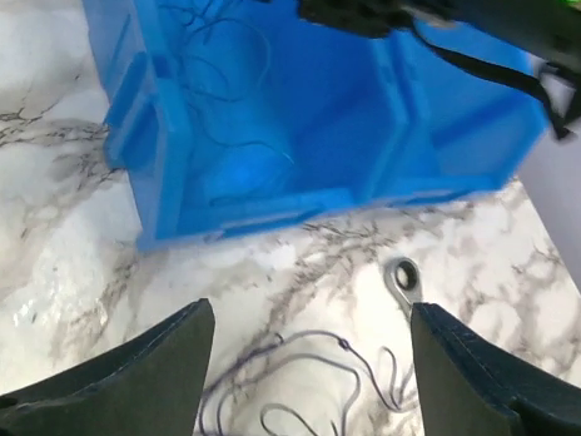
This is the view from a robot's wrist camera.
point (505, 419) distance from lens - 0.068m
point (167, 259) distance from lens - 0.317m
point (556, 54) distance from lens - 0.140m
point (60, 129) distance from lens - 0.309m
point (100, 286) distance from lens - 0.294m
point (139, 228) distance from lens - 0.315m
